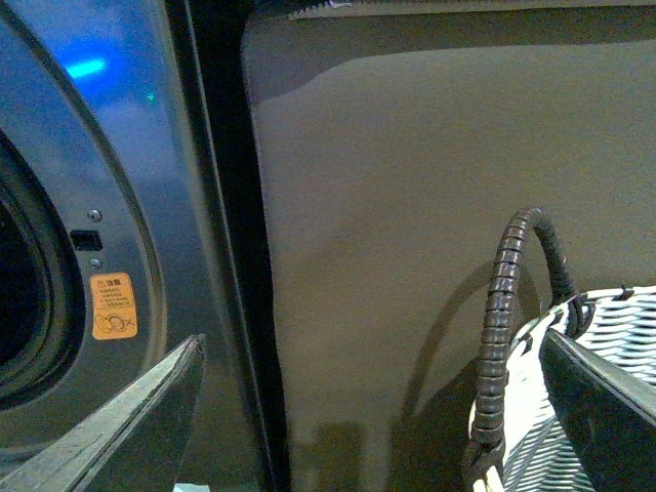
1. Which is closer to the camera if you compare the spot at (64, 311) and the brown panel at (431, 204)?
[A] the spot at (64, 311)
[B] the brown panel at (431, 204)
[B] the brown panel at (431, 204)
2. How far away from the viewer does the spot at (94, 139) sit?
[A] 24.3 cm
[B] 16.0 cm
[A] 24.3 cm
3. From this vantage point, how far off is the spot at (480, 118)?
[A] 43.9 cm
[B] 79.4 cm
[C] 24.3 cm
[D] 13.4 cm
[C] 24.3 cm
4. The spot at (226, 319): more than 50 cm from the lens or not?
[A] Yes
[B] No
[B] No
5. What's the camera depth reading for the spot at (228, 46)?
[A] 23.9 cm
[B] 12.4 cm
[A] 23.9 cm
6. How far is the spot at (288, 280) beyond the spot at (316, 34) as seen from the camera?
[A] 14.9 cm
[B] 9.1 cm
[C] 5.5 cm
[B] 9.1 cm
